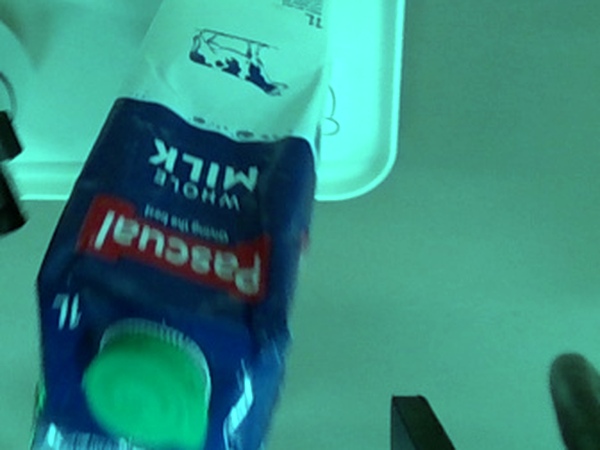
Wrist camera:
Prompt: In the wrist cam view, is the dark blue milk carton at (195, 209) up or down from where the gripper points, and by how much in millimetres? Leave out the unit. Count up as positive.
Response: 38

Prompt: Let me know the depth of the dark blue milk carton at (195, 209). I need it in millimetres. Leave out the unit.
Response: 210

